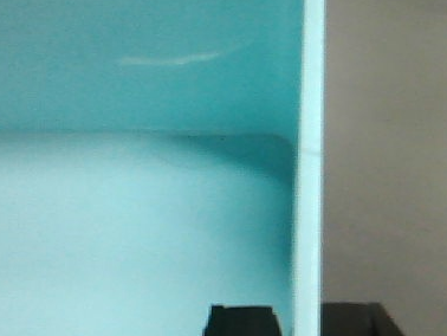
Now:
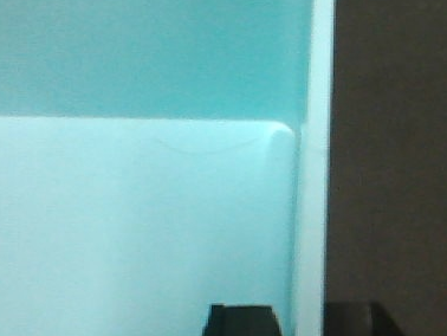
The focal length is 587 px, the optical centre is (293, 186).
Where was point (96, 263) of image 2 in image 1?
[93, 285]
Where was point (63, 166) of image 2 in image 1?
[62, 188]
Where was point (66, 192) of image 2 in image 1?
[65, 214]
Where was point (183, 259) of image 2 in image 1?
[180, 282]
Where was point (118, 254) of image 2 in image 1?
[115, 277]
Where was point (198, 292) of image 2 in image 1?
[193, 315]
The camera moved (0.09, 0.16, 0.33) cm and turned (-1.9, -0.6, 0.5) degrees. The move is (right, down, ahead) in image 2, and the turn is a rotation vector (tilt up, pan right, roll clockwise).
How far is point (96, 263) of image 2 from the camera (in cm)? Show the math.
Match in image 1: (93, 285)
Lens distortion: small
With the camera's turn undone = (93, 285) rotated by (1.9, 0.6, -0.5) degrees = (102, 266)
Parallax in x = 102 - 96 = 6 px, too small to triangulate
Depth ~ 20.7 cm
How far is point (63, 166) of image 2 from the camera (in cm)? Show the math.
Match in image 1: (62, 188)
Lens distortion: small
With the camera's turn undone = (62, 188) rotated by (1.9, 0.6, -0.5) degrees = (69, 171)
Parallax in x = 69 - 63 = 6 px, too small to triangulate
Depth ~ 22.2 cm
